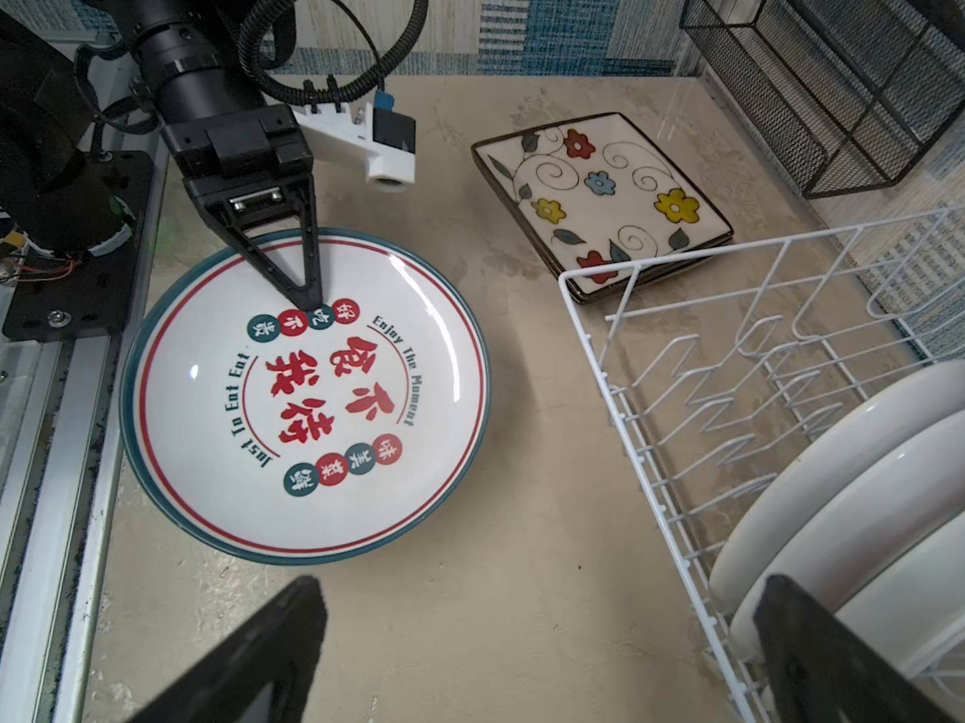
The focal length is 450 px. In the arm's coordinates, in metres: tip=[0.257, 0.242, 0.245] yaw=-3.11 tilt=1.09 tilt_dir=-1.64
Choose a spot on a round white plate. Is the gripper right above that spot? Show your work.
Round white plate: pixel (306, 401)
Spot straight below the gripper: (472, 664)
Gap right in the picture ≈ -0.126 m
Gap up in the picture ≈ 0.133 m
Picture right, in the arm's axes = (cos(yaw), sin(yaw)) = (cos(-3.11), sin(-3.11)) = (-1.000, -0.032)
Picture up, in the arm's axes = (-sin(yaw), cos(yaw)) = (0.032, -1.000)
Move = gap right × picture right + gap up × picture up = -0.126 × (-1.000, -0.032) + 0.133 × (0.032, -1.000) = (0.130, -0.129) m
New position = tip + move = (0.257, 0.242) + (0.130, -0.129) = (0.387, 0.113) m
Length of the move = √(0.130² + (-0.129)²) = 0.183 m
Lined up (within 0.02 m)? 0.183 ≥ 0.02, so no
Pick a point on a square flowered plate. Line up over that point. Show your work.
Square flowered plate: pixel (600, 196)
Spot straight below the gripper: (472, 664)
Gap right in the picture ≈ 0.097 m
Gap up in the picture ≈ 0.395 m
Picture right, in the arm's axes = (cos(yaw), sin(yaw)) = (cos(-3.11), sin(-3.11)) = (-1.000, -0.032)
Picture up, in the arm's axes = (-sin(yaw), cos(yaw)) = (0.032, -1.000)
Move = gap right × picture right + gap up × picture up = 0.097 × (-1.000, -0.032) + 0.395 × (0.032, -1.000) = (-0.084, -0.398) m
New position = tip + move = (0.257, 0.242) + (-0.084, -0.398) = (0.173, -0.156) m
Length of the move = √((-0.084)² + (-0.398)²) = 0.407 m
Lined up already (within 0.02 m)? 0.407 ≥ 0.02, so no
